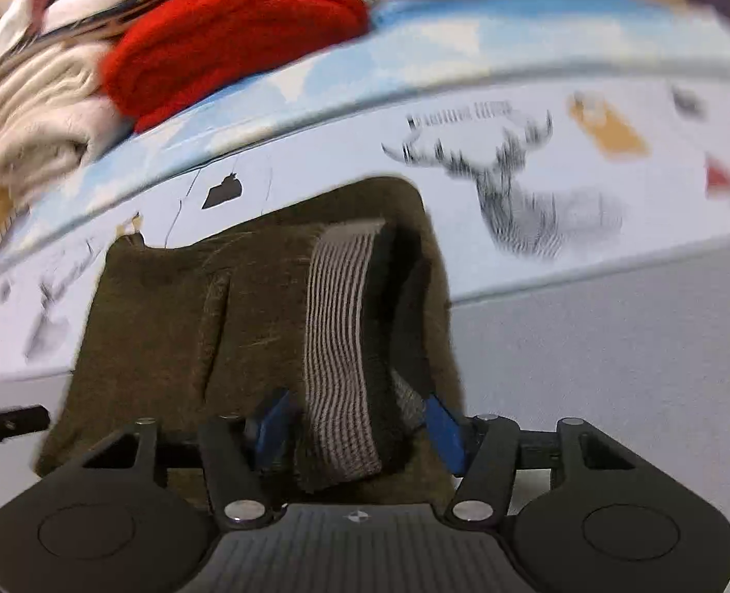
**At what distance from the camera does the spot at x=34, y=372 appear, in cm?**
37

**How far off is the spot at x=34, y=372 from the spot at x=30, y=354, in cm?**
5

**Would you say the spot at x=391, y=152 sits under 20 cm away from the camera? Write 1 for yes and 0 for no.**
0

